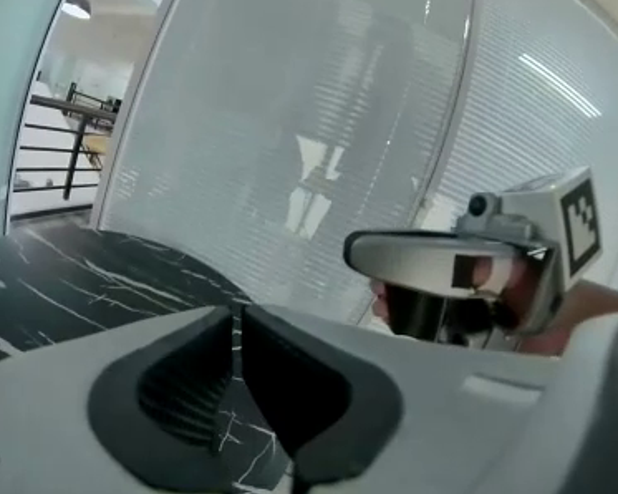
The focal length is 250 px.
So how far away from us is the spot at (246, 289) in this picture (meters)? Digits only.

0.885

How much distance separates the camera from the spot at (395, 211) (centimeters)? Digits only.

81.8

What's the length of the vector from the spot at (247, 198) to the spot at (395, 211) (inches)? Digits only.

18.9

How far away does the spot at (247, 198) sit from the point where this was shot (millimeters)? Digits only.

801

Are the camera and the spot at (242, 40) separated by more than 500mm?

yes

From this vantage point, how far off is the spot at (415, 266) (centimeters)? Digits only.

14.6

